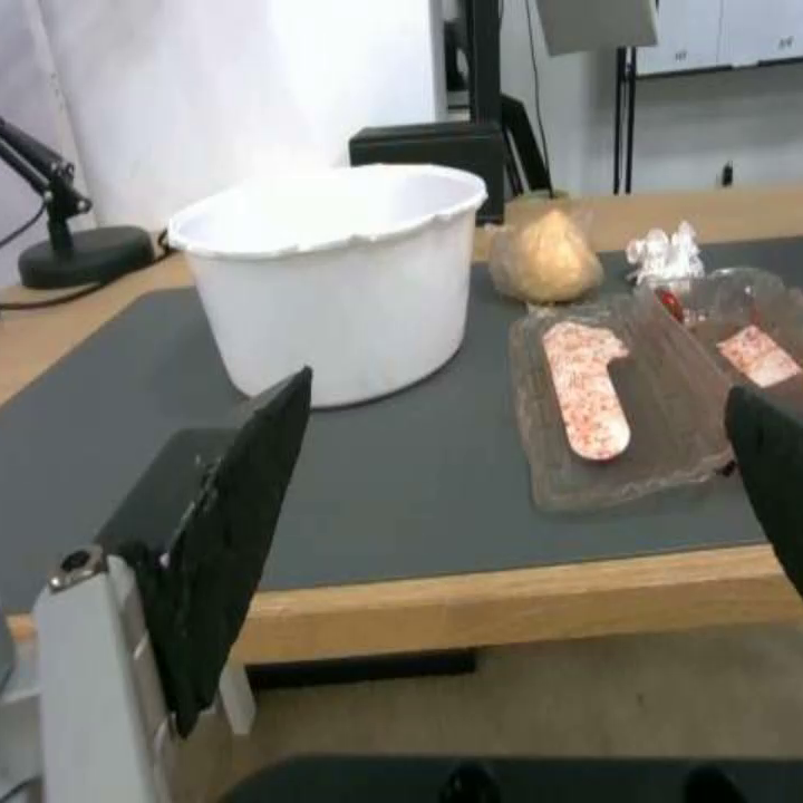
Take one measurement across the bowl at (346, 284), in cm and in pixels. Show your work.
True size ≈ 18.2 cm
Opposite edges: (202, 303), (471, 269)
Apparent size = sqrt((471 - 202)^2 + (303 - 269)^2) = 271 px
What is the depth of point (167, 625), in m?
0.07
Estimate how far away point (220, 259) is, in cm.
31.8
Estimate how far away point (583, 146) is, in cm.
282.4
